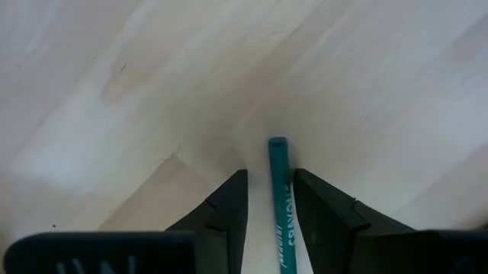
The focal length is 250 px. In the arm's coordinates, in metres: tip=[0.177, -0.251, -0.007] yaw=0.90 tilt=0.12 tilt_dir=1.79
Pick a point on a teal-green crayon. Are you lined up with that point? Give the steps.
Teal-green crayon: pixel (278, 199)
Going straight down, the gripper lands at: (269, 182)
Gap right in the image ≈ 0.004 m
Gap up in the image ≈ -0.006 m
Image right, in the arm's axes = (cos(yaw), sin(yaw)) = (cos(0.90), sin(0.90)) = (0.622, 0.783)
Image up, in the arm's axes = (-sin(yaw), cos(yaw)) = (-0.783, 0.622)
Move = gap right * image right + gap up * image up = 0.004 * (0.622, 0.783) + (-0.006) * (-0.783, 0.622) = (0.007, -0.001) m
Goal = tip + move = (0.177, -0.251) + (0.007, -0.001) = (0.184, -0.252) m
Distance to move = sqrt(0.007^2 + (-0.001)^2) = 0.007 m
Lined up (within 0.02 m)? 0.007 < 0.02, so yes
